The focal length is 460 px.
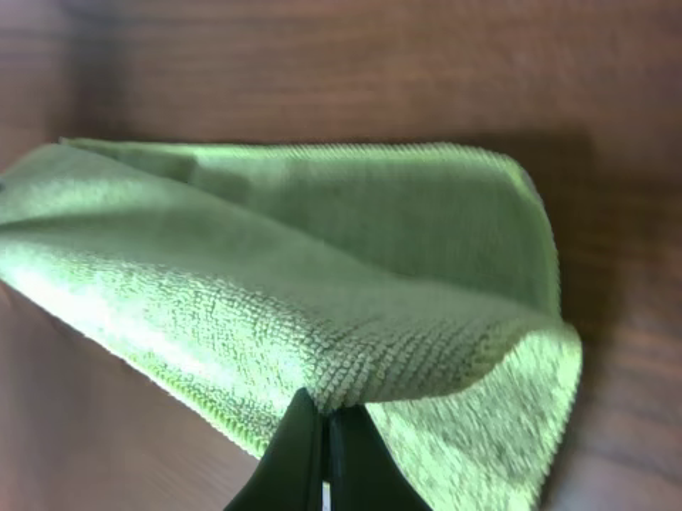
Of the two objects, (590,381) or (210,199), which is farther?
(210,199)

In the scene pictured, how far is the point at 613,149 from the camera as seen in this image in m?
0.134

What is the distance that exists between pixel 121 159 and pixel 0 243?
0.079 metres

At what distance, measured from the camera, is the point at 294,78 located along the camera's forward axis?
199 millimetres

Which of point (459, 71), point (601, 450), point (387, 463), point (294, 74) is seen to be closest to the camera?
point (387, 463)

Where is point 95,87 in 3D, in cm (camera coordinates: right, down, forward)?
(-16.0, -11.0, 29.1)

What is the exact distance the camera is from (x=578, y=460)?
0.452 ft

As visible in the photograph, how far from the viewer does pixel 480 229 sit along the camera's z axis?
0.495 ft

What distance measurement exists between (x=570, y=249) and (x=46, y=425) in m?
0.358

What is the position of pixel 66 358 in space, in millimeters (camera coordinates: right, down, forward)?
(-189, 71, 307)

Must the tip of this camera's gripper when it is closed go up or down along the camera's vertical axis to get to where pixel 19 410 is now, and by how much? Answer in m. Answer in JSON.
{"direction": "down", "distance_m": 0.088}

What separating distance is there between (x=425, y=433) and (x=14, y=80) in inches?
16.31

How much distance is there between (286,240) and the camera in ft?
0.606

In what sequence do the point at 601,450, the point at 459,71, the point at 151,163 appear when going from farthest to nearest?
1. the point at 151,163
2. the point at 459,71
3. the point at 601,450

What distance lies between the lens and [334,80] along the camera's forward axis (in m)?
0.187

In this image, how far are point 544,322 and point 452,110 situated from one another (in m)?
0.077

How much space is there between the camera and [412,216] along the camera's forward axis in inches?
6.48

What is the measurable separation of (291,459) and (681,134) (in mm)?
131

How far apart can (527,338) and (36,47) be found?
40.0 centimetres

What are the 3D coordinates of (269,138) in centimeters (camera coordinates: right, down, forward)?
(-3.2, -5.3, 20.7)

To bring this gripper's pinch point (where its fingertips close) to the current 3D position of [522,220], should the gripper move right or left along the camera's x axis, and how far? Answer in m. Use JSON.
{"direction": "right", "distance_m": 0.060}

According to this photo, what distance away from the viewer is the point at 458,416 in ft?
0.496

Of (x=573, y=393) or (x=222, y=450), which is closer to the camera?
(x=573, y=393)

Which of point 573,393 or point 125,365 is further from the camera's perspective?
point 125,365

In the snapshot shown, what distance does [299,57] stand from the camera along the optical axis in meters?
0.198

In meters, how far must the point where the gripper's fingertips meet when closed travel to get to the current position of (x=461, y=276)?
0.079

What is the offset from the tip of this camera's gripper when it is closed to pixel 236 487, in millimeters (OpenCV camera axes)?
(-45, 75, 120)
